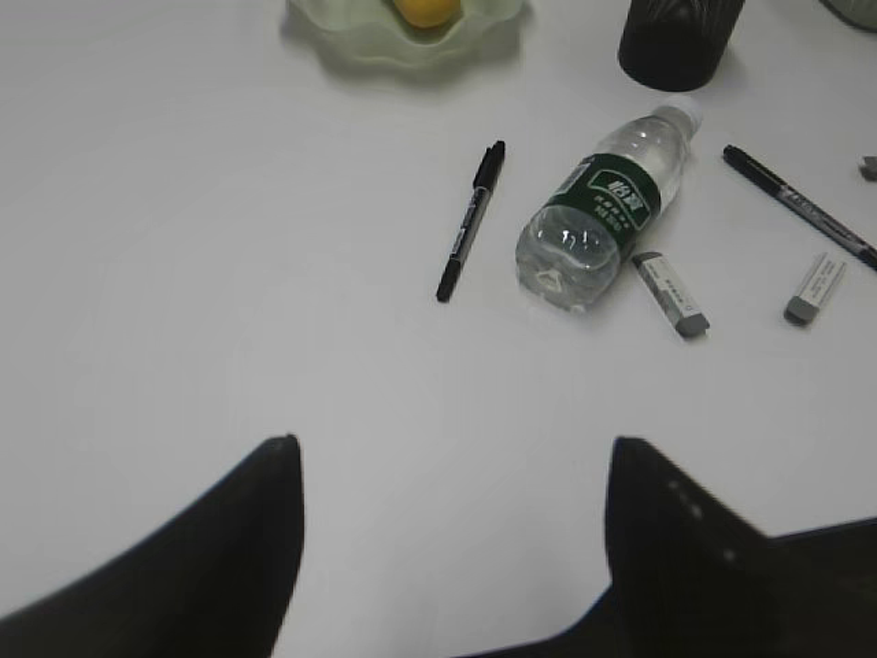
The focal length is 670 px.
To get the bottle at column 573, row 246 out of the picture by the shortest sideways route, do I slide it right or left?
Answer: right
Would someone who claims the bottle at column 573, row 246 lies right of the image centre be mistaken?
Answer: no
